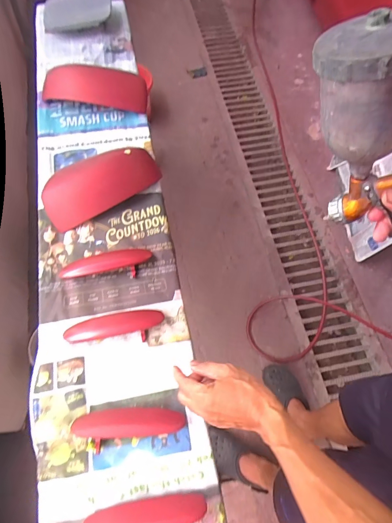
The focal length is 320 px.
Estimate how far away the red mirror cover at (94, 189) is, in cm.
65.7
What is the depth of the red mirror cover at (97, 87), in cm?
78.5
